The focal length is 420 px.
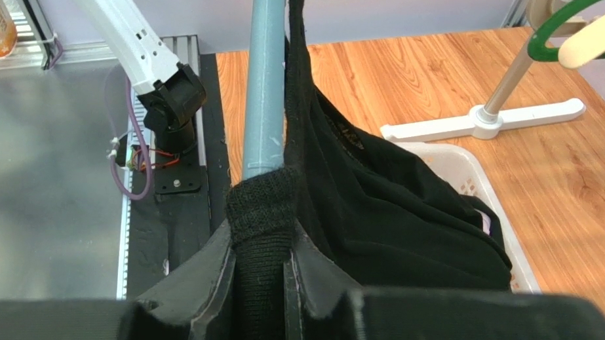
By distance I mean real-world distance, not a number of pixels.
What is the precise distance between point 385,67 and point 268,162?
77.8 centimetres

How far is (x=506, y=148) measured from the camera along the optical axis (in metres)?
0.75

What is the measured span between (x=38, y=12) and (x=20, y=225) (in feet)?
1.40

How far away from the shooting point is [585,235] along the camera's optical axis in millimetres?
650

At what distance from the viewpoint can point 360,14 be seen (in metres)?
0.93

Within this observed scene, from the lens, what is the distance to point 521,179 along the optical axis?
707 millimetres

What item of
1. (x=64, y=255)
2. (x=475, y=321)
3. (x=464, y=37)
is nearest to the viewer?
(x=475, y=321)

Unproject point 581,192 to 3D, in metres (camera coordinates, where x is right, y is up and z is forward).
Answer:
(0.433, -0.035, 0.700)

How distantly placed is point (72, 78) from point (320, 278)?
2.797 feet

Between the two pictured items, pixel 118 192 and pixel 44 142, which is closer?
pixel 118 192

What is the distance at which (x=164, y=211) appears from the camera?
2.001 ft

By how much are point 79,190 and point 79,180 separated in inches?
0.84

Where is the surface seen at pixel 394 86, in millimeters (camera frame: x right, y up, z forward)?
(173, 158, 828)

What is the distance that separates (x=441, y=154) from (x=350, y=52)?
0.38m

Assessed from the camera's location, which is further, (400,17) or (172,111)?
(400,17)

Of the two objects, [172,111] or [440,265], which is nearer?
[440,265]

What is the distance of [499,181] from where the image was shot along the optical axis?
2.301ft

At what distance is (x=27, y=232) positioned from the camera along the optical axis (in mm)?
573

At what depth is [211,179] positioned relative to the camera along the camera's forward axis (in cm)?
66.5

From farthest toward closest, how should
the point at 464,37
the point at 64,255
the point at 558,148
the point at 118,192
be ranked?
the point at 464,37, the point at 558,148, the point at 118,192, the point at 64,255

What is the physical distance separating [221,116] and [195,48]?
209 mm

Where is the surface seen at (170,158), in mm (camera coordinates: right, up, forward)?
(-213, 18, 663)

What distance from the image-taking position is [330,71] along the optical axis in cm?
84.4
